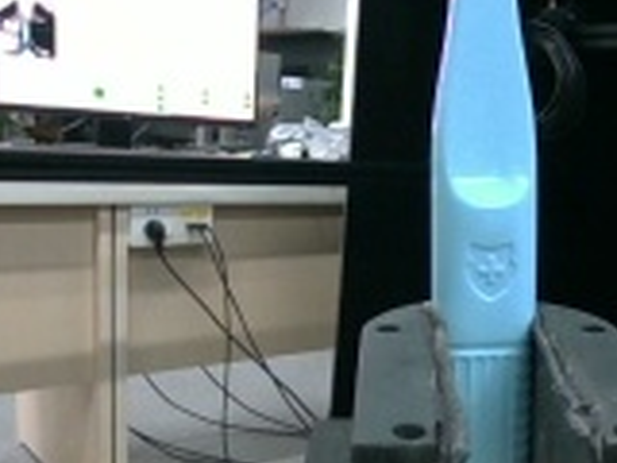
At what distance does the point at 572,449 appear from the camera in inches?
3.11

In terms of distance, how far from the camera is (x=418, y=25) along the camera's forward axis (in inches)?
53.45

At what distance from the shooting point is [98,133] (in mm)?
1861

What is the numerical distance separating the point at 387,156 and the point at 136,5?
73.4cm

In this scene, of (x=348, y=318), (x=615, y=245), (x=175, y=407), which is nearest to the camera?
(x=615, y=245)

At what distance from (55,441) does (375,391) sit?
6.326 ft

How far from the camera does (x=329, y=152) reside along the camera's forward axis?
68.36 inches

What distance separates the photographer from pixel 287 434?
2.042 m

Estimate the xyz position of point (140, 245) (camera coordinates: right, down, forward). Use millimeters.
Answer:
(-302, 29, 1595)

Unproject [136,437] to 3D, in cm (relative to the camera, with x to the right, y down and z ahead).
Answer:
(-40.7, 49.9, 204.1)

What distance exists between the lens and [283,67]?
5293 mm

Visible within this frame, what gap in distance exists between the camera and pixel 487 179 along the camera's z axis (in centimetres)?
9.7

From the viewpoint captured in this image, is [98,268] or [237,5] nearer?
[98,268]

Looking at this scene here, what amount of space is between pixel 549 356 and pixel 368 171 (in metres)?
1.209

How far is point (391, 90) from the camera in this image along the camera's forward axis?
137.0 cm

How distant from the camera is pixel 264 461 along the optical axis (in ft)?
6.355

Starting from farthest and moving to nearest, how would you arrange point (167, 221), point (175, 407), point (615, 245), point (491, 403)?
point (175, 407) > point (167, 221) > point (615, 245) > point (491, 403)

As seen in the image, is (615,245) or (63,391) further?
(63,391)

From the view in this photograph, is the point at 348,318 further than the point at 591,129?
Yes

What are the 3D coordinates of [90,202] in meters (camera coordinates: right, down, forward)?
(-0.372, -0.046, 1.530)

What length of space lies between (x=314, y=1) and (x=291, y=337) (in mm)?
3819

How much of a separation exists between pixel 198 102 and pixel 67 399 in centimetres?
69.0

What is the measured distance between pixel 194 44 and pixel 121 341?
2.218 ft
